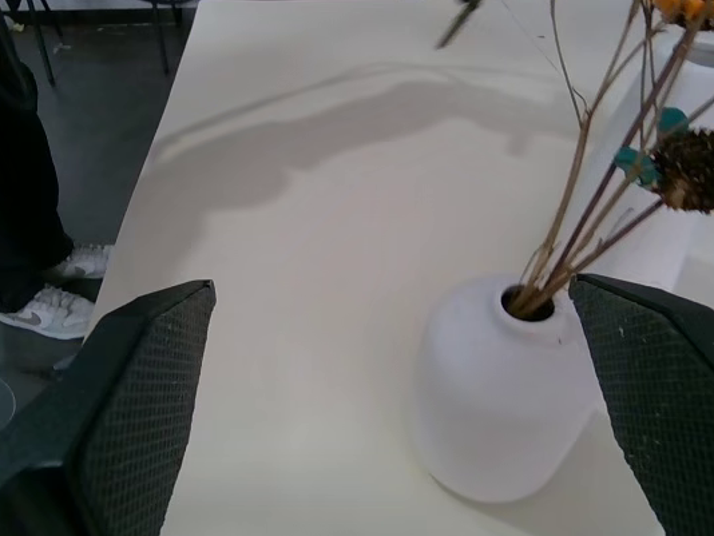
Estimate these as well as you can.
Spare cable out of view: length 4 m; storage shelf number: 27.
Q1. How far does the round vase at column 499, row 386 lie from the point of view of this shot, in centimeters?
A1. 18.6

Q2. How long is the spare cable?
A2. The spare cable is 4 m long.

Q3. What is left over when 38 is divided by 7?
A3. The remainder is 3.

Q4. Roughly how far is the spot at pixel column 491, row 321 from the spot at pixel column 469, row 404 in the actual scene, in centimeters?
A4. 3.1

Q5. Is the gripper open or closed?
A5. It is open.

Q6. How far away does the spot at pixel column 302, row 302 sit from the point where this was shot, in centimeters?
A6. 31.8

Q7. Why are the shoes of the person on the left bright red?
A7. The shoes aren't red; they look white and light grey.

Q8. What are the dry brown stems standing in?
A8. The rounded white vase.

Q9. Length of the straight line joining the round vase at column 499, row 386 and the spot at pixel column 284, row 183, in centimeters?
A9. 26.0

